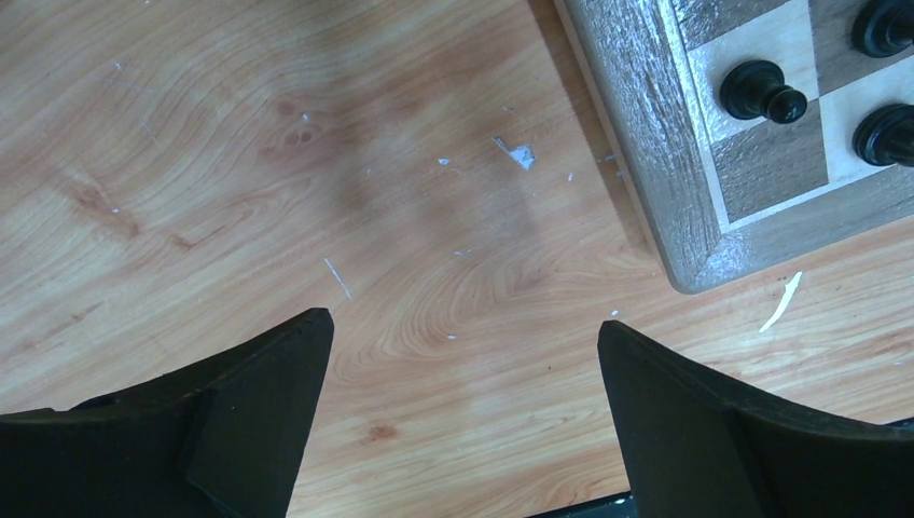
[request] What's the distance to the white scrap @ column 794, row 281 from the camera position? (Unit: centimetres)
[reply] I'd say 19.8 centimetres.
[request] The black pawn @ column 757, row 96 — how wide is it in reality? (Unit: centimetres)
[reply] Just about 2.2 centimetres.
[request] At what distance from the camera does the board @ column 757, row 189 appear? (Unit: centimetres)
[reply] 14.7 centimetres from the camera.
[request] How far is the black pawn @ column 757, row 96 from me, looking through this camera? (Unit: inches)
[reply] Around 4.7 inches.
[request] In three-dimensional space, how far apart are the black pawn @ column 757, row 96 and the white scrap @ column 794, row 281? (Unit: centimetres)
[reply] I get 11.3 centimetres.
